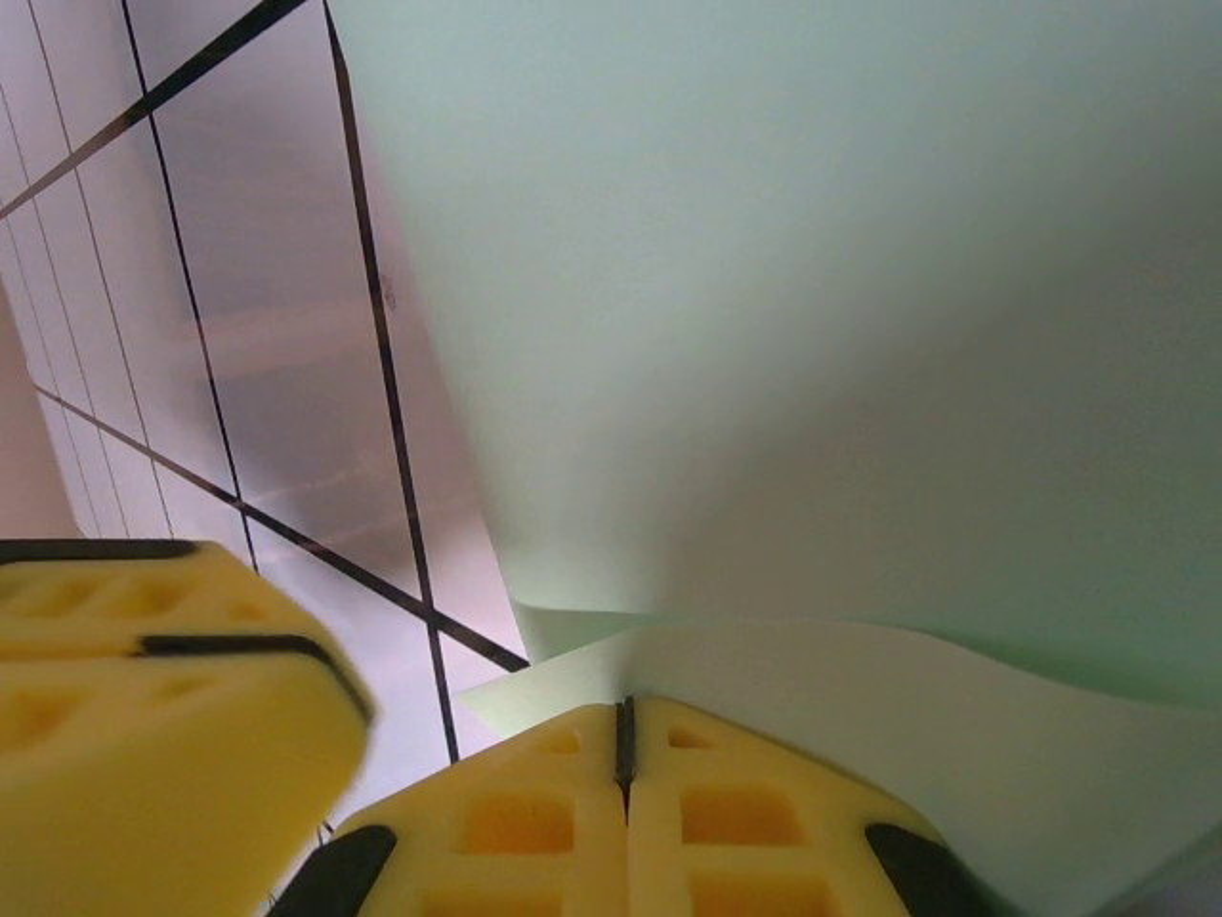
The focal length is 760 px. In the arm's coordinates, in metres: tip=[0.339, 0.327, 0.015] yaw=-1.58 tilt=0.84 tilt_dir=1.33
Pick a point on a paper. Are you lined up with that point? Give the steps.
Paper: at (821, 344)
Going straight down, the gripper lands at: (644, 734)
Gap right in the picture ≈ 0.024 m
Gap up in the picture ≈ 0.051 m
Picture right, in the arm's axes = (cos(yaw), sin(yaw)) = (cos(-1.58), sin(-1.58)) = (-0.009, -1.000)
Picture up, in the arm's axes = (-sin(yaw), cos(yaw)) = (1.000, -0.009)
Move = gap right × picture right + gap up × picture up = 0.024 × (-0.009, -1.000) + 0.051 × (1.000, -0.009) = (0.051, -0.024) m
New position = tip + move = (0.339, 0.327) + (0.051, -0.024) = (0.390, 0.303) m
Length of the move = √(0.051² + (-0.024)²) = 0.056 m
Lined up (within 0.02 m)? 0.056 ≥ 0.02, so no
